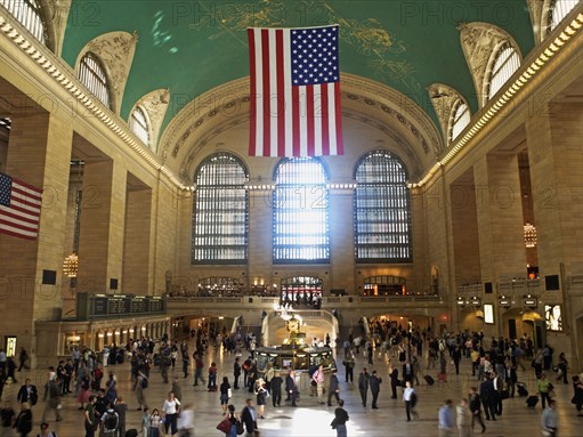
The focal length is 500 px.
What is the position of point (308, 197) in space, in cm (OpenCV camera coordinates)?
(150, -181, 4381)

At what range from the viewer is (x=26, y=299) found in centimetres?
1944

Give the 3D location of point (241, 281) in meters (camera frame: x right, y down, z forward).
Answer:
(-4.29, 5.35, 42.35)

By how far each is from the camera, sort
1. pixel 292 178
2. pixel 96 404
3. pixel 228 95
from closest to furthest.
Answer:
pixel 96 404 → pixel 228 95 → pixel 292 178

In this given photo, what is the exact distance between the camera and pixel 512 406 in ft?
42.7

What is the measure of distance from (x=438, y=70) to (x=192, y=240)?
24.5 m

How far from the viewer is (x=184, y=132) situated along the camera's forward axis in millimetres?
38223

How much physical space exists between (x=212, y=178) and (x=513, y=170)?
84.4 feet

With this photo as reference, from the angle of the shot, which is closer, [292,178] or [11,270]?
[11,270]

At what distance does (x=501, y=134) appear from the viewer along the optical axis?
2488cm

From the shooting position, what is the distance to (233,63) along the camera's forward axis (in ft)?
108

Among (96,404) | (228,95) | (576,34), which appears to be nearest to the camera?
(96,404)

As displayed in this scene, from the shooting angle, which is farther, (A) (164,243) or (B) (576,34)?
(A) (164,243)

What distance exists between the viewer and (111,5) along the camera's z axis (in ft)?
73.9

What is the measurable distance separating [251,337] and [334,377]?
14.4 meters

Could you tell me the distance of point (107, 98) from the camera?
27.3 m

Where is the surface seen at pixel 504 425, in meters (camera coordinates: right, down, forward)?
(4.71, 4.56, 11.05)

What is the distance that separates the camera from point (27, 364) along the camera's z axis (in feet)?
60.9

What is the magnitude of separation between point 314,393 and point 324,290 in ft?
89.8

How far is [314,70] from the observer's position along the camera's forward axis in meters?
15.8

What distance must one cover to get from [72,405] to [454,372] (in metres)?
13.7

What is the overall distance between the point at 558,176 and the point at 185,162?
29.9 meters

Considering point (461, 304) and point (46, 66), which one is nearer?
point (46, 66)
